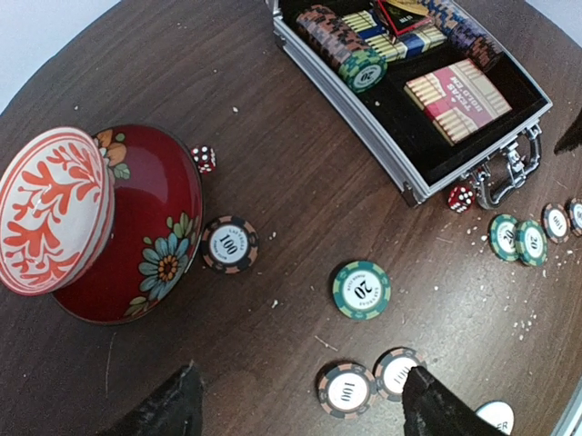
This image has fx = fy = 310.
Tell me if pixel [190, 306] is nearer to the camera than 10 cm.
no
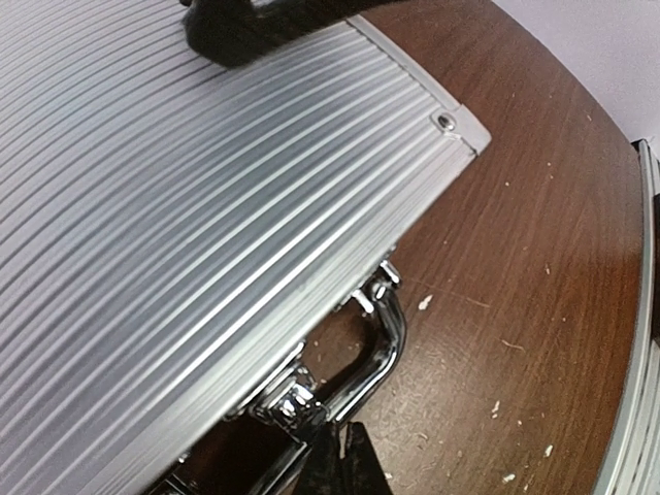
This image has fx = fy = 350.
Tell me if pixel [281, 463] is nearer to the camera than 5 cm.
no
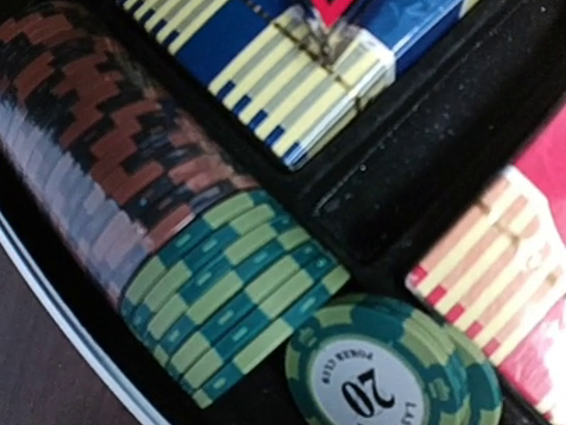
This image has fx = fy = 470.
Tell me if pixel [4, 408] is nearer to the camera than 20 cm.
yes
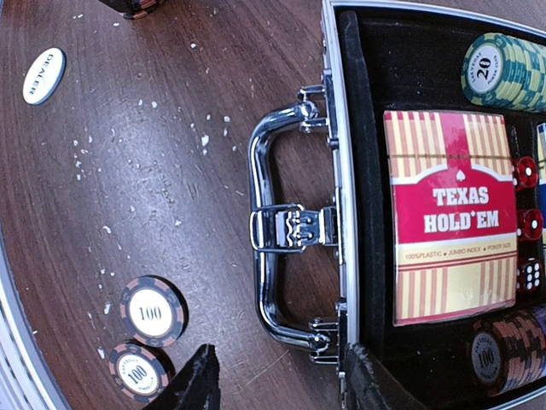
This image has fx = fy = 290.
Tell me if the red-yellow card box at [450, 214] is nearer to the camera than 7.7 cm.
no
